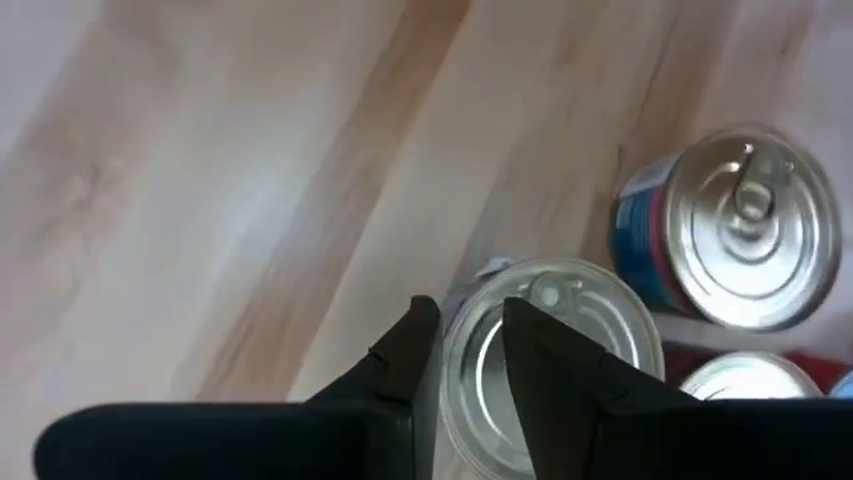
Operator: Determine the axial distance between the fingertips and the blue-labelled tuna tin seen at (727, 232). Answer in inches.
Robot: The blue-labelled tuna tin seen at (727, 232): 2.7 in.
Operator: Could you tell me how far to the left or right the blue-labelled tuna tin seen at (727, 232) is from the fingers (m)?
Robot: 0.110 m to the right, approximately.
